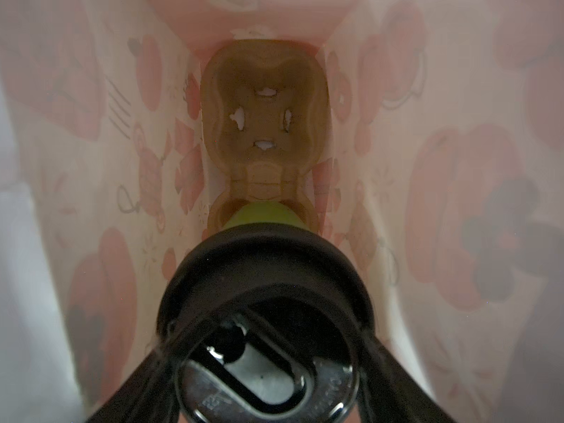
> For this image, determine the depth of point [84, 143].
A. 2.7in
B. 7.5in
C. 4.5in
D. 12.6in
A. 2.7in
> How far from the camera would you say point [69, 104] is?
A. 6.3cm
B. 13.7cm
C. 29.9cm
A. 6.3cm
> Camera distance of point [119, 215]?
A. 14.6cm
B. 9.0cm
B. 9.0cm
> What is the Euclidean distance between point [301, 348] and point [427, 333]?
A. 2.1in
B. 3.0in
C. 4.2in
A. 2.1in
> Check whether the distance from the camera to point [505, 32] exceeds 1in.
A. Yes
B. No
A. Yes
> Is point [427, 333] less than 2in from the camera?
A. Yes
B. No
B. No
